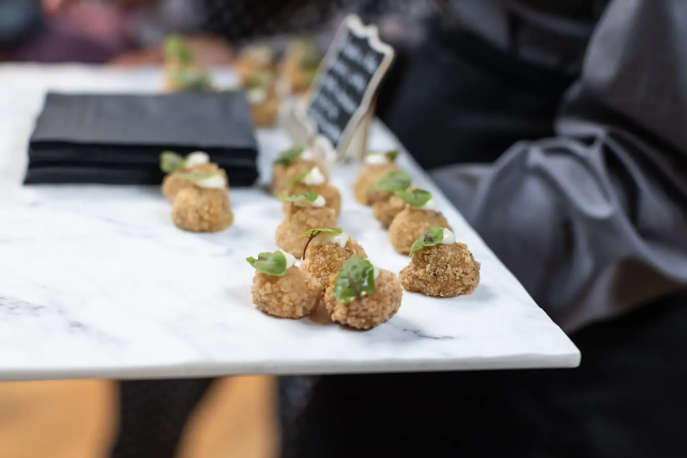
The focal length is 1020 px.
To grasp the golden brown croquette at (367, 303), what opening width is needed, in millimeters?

I'd put it at 33 mm.

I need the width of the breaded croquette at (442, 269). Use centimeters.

That'd be about 3.7 cm.

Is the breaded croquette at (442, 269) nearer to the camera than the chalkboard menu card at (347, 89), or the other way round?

Should be the breaded croquette.

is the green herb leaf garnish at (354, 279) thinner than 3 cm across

yes

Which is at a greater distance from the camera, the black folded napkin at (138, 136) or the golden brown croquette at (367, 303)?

I think the black folded napkin.

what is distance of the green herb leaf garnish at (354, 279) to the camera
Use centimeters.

Depth: 43.8 cm.

